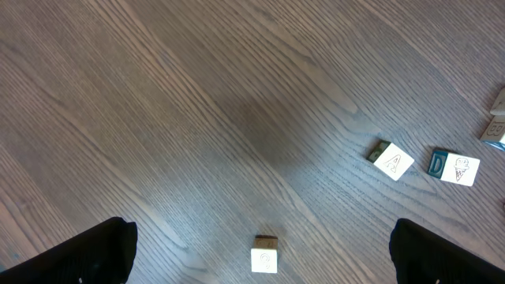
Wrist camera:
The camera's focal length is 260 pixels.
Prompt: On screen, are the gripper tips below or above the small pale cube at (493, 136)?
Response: Below

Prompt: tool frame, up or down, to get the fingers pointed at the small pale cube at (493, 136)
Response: down

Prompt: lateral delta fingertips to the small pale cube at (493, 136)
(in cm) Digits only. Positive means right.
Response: 25.1

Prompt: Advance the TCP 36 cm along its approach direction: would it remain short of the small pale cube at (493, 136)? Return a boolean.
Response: False

